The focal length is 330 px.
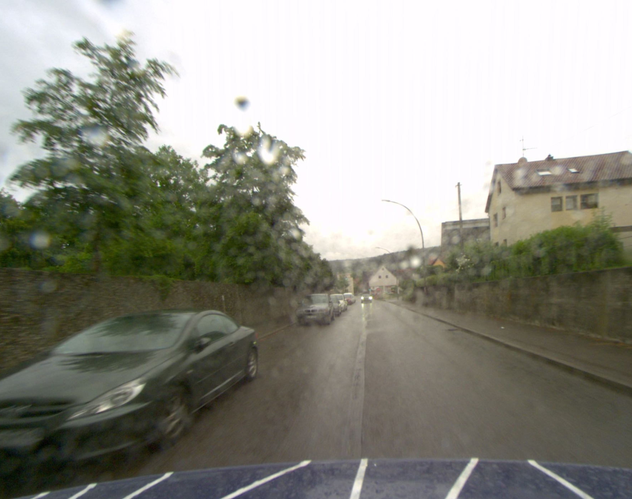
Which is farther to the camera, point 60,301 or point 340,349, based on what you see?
point 340,349

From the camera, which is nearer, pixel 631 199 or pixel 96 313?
pixel 96 313

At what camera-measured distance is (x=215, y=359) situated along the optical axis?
4676 millimetres

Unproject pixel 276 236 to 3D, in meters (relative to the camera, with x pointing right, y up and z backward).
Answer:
(-2.31, 0.73, -21.66)

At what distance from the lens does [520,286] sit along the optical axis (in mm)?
11226

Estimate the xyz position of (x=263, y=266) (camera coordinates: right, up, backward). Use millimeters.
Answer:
(-2630, -978, -17846)

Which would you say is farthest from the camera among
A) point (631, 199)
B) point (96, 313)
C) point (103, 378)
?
point (631, 199)

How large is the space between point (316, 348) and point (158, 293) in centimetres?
490

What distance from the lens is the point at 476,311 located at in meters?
15.9

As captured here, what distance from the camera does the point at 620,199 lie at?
22.0 metres

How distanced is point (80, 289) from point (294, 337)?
713cm

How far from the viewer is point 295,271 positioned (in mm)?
20457

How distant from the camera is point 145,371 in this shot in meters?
3.59

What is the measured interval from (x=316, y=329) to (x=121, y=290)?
27.2 feet

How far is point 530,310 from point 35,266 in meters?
23.9

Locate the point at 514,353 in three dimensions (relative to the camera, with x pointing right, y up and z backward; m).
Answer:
(4.92, -2.54, -7.18)

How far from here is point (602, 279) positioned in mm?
6943

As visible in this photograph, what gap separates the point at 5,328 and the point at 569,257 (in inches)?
529

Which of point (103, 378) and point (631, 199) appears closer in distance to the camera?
point (103, 378)

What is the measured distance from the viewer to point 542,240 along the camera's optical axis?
34.6 feet

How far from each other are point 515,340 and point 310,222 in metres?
17.1

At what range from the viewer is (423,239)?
95.7 ft

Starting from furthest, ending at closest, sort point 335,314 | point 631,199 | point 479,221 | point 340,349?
point 479,221 → point 631,199 → point 335,314 → point 340,349
